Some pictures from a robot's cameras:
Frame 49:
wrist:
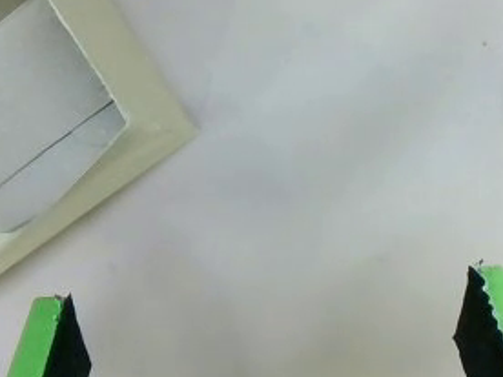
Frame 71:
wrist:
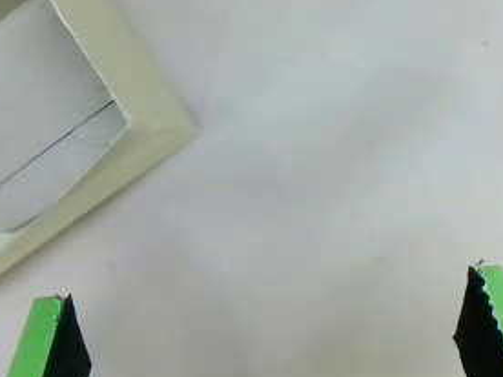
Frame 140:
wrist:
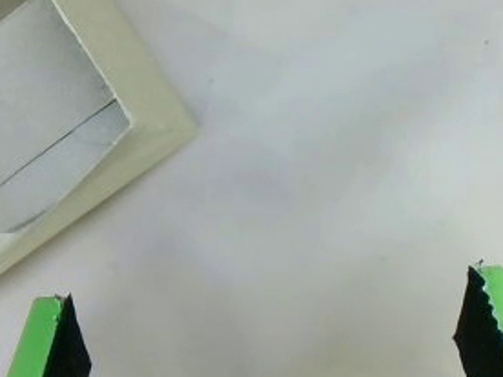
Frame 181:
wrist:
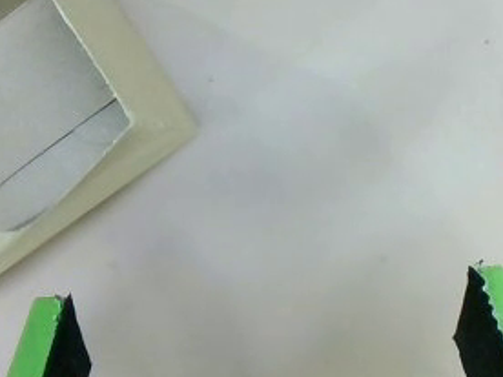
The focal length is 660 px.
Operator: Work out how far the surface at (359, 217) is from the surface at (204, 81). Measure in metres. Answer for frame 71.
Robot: About 0.076 meters
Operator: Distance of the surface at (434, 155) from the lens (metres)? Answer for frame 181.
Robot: About 0.233 meters
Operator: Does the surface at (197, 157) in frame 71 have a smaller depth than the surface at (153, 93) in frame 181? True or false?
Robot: False
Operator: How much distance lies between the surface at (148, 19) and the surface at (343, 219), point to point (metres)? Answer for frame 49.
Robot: About 0.105 meters
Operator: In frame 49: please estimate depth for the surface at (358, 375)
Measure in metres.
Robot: About 0.239 meters
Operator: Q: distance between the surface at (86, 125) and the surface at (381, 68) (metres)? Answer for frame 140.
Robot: About 0.114 meters
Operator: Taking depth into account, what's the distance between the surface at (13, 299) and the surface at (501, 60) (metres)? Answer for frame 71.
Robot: About 0.212 meters
